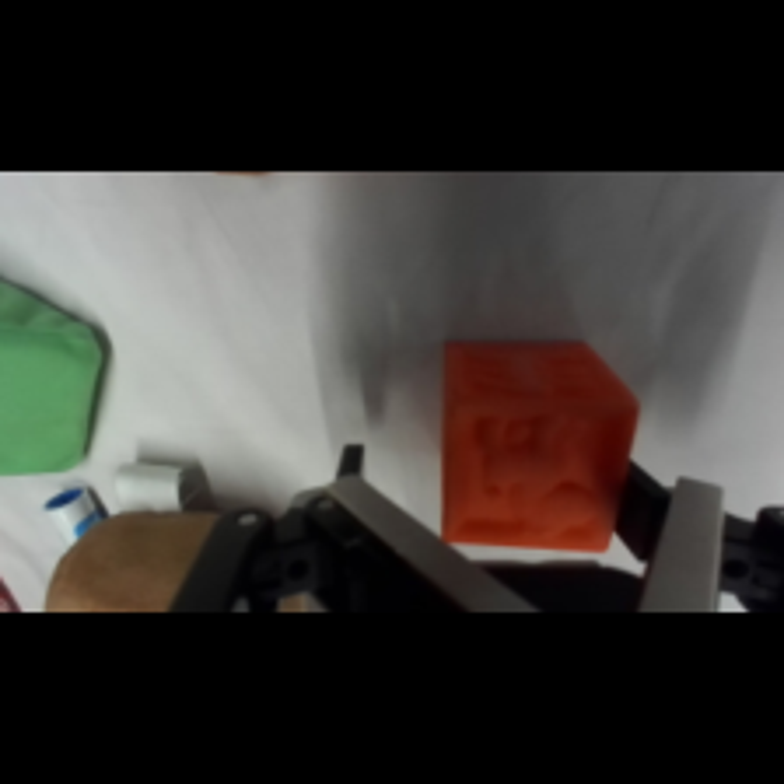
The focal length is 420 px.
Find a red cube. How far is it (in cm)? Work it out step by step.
Location: (537, 435)
Endpoints: (446, 448), (628, 448)
Apparent size = 628 - 446 = 182 px
Physical size: about 4.8 cm
Depth = focal length * physical size / apparent size = 420 * 4.8 / 182 = 11.1 cm
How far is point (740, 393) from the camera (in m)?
0.155
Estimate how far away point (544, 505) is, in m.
0.119
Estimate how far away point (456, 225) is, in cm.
14.3
